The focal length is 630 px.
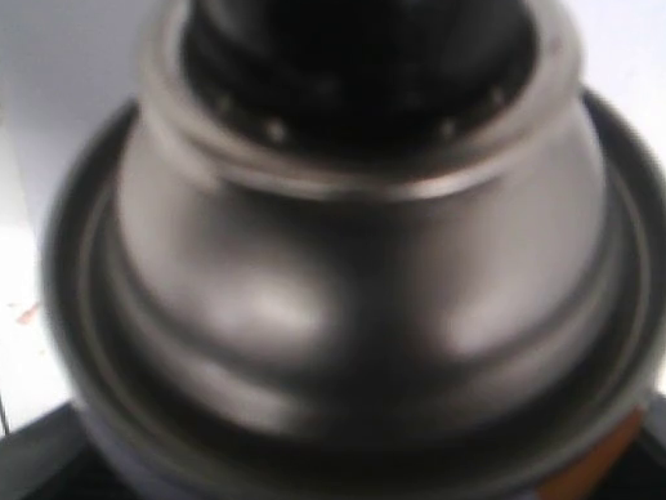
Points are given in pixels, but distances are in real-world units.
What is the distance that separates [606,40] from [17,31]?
5.88 inches

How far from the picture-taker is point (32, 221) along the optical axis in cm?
14.4

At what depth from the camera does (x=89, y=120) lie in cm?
13.8

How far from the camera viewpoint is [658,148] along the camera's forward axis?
0.674ft

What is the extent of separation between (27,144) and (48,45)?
0.021 m

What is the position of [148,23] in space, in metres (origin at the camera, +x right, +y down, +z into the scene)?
(-0.037, -0.045, 0.128)

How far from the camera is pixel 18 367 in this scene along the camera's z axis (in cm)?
15.9

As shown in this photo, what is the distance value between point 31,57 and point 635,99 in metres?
0.166

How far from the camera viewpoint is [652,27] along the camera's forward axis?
7.13 inches

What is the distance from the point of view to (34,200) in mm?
142

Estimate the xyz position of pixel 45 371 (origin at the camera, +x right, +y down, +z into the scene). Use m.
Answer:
(-0.071, 0.030, 0.162)

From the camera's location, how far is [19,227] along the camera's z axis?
14.4 cm

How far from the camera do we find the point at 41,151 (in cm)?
13.8

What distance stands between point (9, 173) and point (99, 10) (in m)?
0.039

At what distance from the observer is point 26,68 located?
12.9cm

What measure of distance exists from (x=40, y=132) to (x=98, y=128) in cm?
1.1

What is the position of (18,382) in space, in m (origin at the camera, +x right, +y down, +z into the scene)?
(-0.076, 0.032, 0.161)
